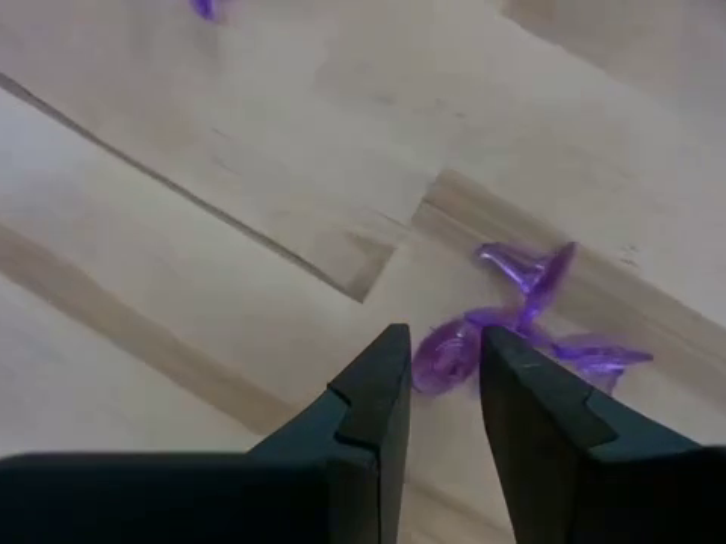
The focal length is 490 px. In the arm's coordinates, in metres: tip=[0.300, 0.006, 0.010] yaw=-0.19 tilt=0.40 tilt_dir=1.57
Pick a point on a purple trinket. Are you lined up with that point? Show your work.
Purple trinket: at (449, 357)
Spot straight below the gripper: (454, 340)
Offset right in the image: about -0.001 m
Offset up in the image: about -0.005 m
Image right, in the arm's axes = (cos(yaw), sin(yaw)) = (cos(-0.19), sin(-0.19)) = (0.982, -0.189)
Image up, in the arm's axes = (-sin(yaw), cos(yaw)) = (0.189, 0.982)
Move = offset right * image right + offset up * image up = -0.001 * (0.982, -0.189) + (-0.005) * (0.189, 0.982) = (-0.002, -0.005) m
Goal = tip + move = (0.300, 0.006) + (-0.002, -0.005) = (0.298, 0.001) m
Length of the move = sqrt((-0.002)^2 + (-0.005)^2) = 0.005 m
Lined up (within 0.02 m)? 0.005 < 0.02, so yes
